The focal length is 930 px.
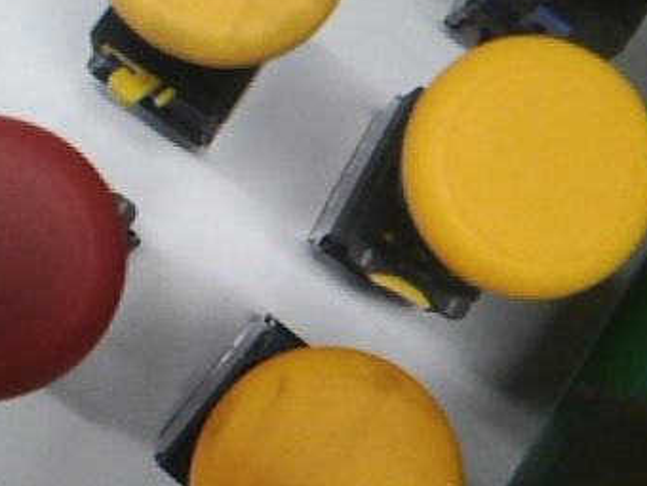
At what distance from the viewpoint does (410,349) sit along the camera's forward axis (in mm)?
209

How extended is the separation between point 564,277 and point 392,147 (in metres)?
0.049

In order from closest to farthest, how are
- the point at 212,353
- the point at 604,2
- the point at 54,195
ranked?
the point at 54,195 → the point at 604,2 → the point at 212,353

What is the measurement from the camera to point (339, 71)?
0.210 metres

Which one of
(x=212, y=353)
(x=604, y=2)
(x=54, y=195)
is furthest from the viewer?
(x=212, y=353)

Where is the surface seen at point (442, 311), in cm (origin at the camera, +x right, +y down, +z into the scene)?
(2.1, 1.2, 17.1)

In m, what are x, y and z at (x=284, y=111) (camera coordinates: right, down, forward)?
(-0.009, -0.029, 0.207)

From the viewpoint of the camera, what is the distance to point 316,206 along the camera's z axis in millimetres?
207

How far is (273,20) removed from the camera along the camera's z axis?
0.131 meters

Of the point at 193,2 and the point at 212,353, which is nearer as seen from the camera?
the point at 193,2

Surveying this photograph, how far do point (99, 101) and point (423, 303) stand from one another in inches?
3.26

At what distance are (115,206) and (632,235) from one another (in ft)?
0.245

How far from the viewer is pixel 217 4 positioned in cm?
12.9

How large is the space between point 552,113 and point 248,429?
63 mm

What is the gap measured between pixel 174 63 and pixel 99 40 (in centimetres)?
1.4

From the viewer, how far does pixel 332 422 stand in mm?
127

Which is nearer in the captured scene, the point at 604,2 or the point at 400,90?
the point at 604,2

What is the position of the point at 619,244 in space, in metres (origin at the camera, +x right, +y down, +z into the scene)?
(0.043, 0.000, 0.138)

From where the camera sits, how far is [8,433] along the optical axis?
0.190 metres

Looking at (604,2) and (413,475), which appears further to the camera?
(604,2)

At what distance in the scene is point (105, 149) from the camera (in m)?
0.198

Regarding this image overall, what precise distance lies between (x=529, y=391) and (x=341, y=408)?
3.81 inches

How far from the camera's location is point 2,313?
12.0 centimetres
